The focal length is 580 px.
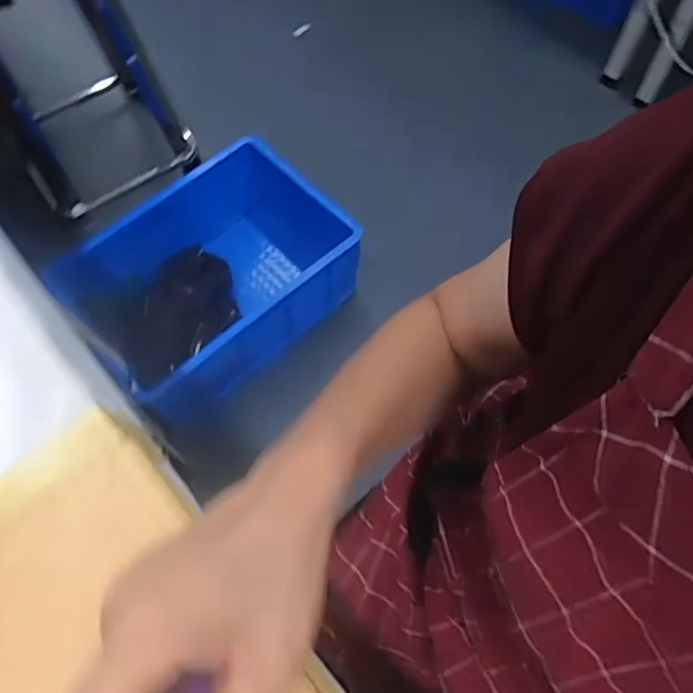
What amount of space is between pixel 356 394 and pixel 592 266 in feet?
0.438

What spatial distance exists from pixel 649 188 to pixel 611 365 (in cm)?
7.4

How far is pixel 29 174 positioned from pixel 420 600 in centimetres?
115.8

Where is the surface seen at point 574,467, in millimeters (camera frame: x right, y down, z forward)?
(109, 58, 275)

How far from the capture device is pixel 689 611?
0.232 meters

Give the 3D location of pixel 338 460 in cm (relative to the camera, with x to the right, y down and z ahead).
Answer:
(-0.4, 5.4, 27.0)

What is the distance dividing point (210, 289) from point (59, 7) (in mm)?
667

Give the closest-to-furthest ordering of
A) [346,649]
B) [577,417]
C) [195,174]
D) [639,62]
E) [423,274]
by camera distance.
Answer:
1. [577,417]
2. [346,649]
3. [195,174]
4. [639,62]
5. [423,274]

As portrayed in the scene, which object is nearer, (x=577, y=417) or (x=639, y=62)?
(x=577, y=417)

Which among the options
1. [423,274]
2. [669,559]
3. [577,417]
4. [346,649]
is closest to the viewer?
[669,559]

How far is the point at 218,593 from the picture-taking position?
20.8 cm

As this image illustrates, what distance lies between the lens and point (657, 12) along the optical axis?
3.980ft

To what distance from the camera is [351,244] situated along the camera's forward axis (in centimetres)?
108.0

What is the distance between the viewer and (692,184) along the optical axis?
0.703 feet

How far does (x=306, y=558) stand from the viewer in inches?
9.20

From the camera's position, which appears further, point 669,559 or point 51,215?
point 51,215

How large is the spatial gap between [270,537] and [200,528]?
0.040 m

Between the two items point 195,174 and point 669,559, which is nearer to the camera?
point 669,559

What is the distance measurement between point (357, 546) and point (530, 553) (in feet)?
0.850

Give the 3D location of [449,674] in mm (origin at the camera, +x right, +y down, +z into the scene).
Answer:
(80, 255, 448)

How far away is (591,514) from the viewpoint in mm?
269

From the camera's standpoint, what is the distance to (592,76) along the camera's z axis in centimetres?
141.7

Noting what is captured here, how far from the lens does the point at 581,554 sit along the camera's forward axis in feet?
0.903
